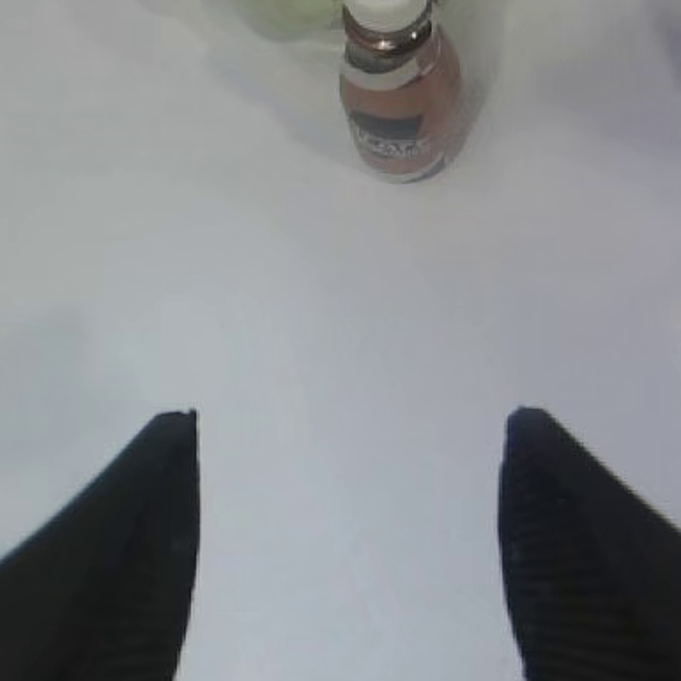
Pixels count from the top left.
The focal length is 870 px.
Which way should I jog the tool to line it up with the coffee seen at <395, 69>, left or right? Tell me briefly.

It's right for the coffee seen at <395, 69>.

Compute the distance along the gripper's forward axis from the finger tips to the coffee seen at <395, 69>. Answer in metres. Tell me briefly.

About 0.254 meters, forward only.

